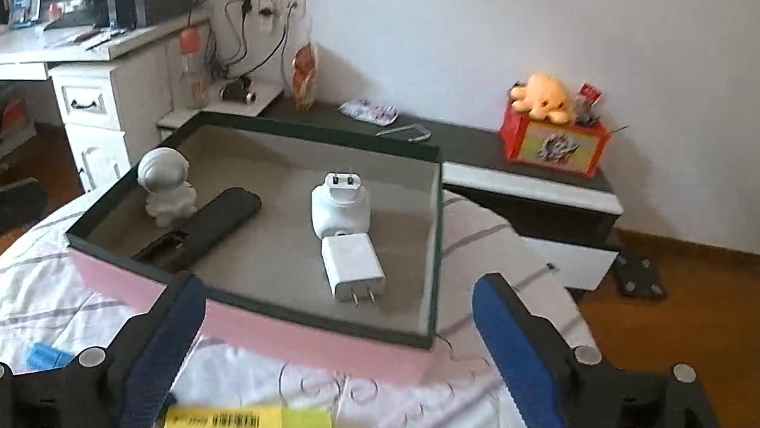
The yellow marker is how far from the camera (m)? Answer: 0.191 m
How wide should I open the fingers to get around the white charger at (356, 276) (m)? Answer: 0.041 m
